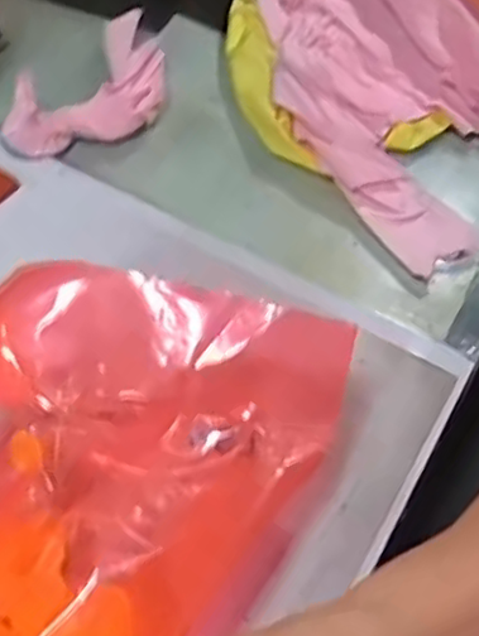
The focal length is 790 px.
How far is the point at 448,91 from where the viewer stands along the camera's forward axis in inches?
22.73

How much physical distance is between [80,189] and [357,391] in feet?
0.75

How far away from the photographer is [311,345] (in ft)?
1.23

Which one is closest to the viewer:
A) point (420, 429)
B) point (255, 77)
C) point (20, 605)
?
point (20, 605)

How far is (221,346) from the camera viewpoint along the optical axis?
381 mm

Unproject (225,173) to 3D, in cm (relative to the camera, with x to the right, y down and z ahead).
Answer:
(-1.0, -10.1, 55.0)

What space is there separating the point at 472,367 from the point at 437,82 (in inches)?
9.34

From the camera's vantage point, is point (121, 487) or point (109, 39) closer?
point (121, 487)

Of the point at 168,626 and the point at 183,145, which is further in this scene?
the point at 183,145

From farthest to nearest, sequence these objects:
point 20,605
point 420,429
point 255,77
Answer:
1. point 255,77
2. point 420,429
3. point 20,605

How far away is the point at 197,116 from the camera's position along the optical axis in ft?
1.87

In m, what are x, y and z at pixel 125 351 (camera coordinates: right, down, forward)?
(-0.055, 0.016, 0.382)

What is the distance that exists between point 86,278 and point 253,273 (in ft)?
0.47

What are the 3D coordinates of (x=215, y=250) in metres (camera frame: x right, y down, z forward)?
(-0.015, -0.043, 0.505)

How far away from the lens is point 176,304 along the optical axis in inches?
15.16

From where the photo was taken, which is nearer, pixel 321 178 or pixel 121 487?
pixel 121 487

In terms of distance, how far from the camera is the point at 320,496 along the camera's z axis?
404 mm

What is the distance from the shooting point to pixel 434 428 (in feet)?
1.43

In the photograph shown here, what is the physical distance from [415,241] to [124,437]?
237 millimetres

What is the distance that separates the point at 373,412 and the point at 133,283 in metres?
0.15

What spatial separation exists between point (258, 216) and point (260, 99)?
0.298 ft

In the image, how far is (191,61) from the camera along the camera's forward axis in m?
0.62

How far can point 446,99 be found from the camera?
578 mm
